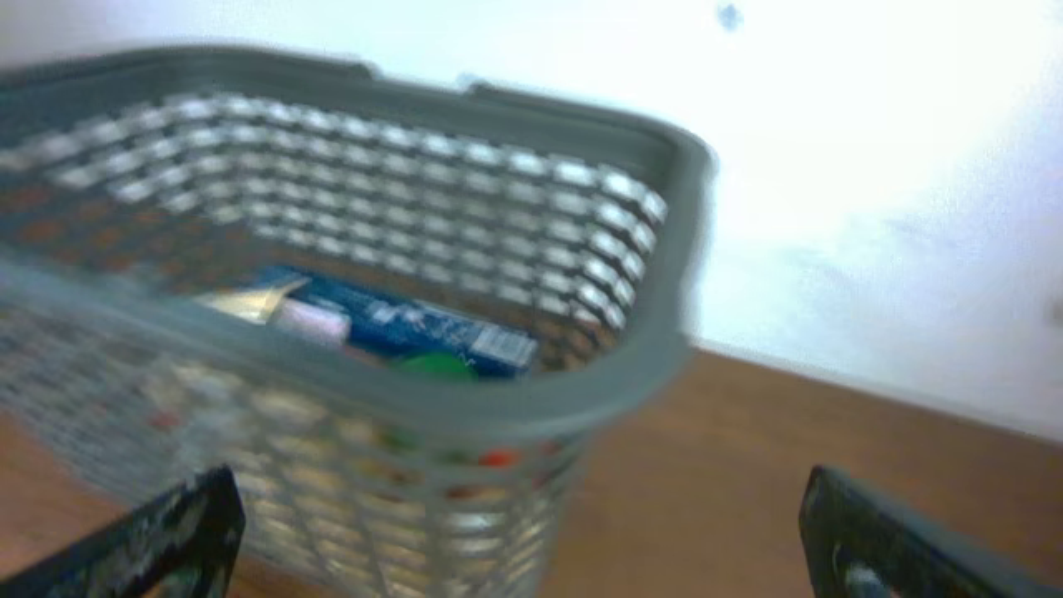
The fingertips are 0.30 metres off the work surface.
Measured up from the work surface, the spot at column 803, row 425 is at 0.00 metres.
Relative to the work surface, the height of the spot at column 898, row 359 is 0.05 metres.
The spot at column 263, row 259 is 0.09 metres above the work surface.
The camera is 0.39 metres above the work surface.
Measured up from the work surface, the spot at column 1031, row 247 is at 0.19 metres.
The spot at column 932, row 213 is 0.20 metres above the work surface.
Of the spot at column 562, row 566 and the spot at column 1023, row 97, the spot at column 1023, row 97 is higher.
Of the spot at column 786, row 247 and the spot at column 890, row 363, the spot at column 786, row 247 is higher.
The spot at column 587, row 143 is 0.26 metres above the work surface.
